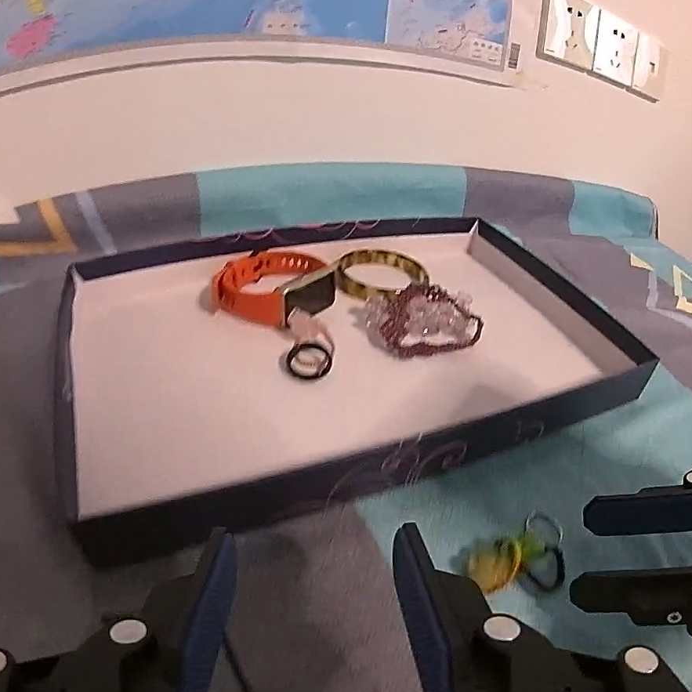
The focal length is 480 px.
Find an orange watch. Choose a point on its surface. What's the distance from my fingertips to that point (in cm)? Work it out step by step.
Where the fingertips would meet: pixel (312, 542), depth: about 13.1 cm
Orange watch: pixel (310, 291), depth: about 25.6 cm
Ahead = object depth - fingertip depth = 25.6 - 13.1 = 12.5 cm
Right of the fingertips: about -0.1 cm
Down from the fingertips: about -10.3 cm
Total distance = sqrt(ahead^2 + right^2 + down^2) = sqrt(12.5^2 + (-0.1)^2 + (-10.3)^2) = 16.2 cm
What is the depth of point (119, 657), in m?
0.068
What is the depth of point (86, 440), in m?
0.193
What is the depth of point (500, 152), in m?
0.418
